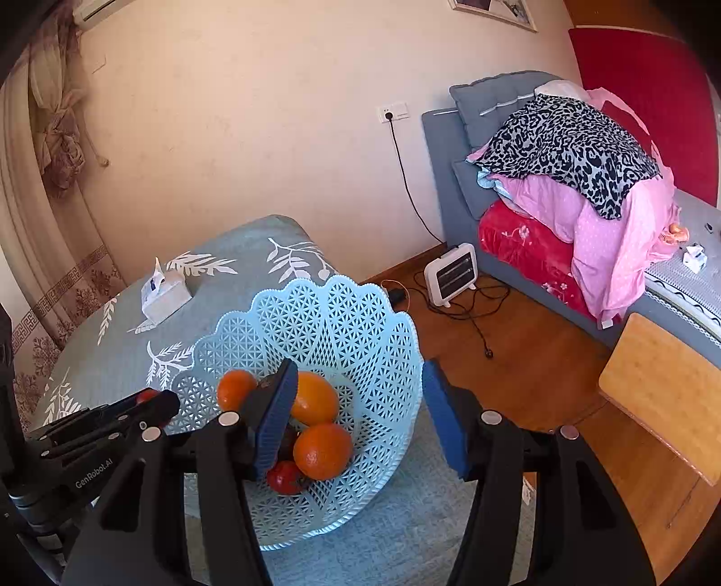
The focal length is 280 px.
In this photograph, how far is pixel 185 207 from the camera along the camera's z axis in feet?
3.327

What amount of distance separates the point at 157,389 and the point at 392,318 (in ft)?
1.019

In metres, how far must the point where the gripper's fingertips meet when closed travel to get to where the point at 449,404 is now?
0.054

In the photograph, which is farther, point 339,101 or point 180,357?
point 339,101

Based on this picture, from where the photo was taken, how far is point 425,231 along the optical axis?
1.576m

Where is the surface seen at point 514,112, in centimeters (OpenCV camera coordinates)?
(83.2, -96.8, 105.4)

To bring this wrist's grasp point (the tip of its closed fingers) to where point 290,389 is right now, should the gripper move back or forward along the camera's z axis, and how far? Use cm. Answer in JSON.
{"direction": "back", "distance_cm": 2.5}

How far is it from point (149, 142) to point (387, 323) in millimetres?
1301

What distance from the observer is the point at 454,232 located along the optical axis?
1516 millimetres

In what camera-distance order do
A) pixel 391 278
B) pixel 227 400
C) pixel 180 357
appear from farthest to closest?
pixel 391 278 > pixel 180 357 > pixel 227 400

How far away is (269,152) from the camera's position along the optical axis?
1.070 m

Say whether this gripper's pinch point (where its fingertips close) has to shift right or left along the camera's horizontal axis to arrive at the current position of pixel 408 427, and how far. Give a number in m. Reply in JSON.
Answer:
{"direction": "right", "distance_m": 0.024}

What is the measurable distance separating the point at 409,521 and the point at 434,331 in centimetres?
116.2

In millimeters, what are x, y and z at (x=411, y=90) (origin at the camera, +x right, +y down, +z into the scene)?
(287, -1091, 1157)

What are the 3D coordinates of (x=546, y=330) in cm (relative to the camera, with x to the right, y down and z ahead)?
(83.8, 15.4, 101.5)

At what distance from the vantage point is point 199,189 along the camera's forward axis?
101.2 centimetres

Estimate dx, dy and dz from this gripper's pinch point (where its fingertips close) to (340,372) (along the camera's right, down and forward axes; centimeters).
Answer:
(-1.4, 2.6, 9.3)

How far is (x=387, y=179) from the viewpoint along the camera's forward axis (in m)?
1.347

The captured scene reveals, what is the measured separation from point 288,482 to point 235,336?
153 millimetres

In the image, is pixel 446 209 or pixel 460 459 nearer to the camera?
pixel 460 459

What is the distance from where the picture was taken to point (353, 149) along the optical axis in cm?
121.5

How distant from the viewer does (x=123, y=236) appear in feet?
3.013

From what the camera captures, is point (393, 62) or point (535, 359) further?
point (393, 62)

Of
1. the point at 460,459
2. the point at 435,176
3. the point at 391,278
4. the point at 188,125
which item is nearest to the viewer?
the point at 460,459

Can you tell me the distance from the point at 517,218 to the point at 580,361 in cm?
69.1

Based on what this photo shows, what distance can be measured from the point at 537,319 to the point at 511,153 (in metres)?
0.783

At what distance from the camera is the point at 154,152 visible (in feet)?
2.752
